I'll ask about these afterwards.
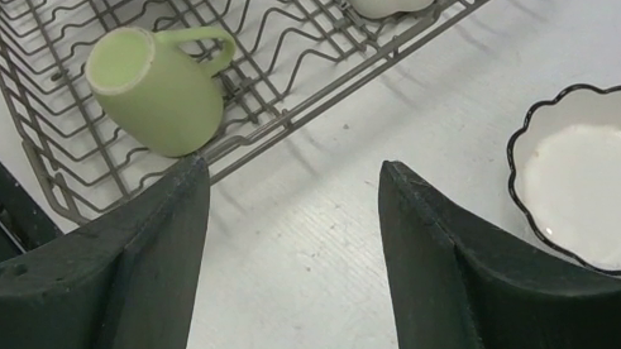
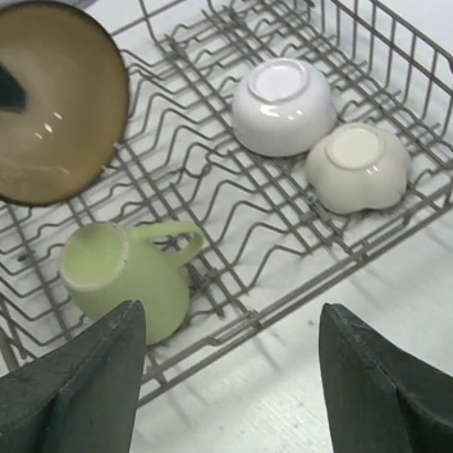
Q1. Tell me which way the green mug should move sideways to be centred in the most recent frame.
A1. Right.

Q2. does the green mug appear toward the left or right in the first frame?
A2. Left.

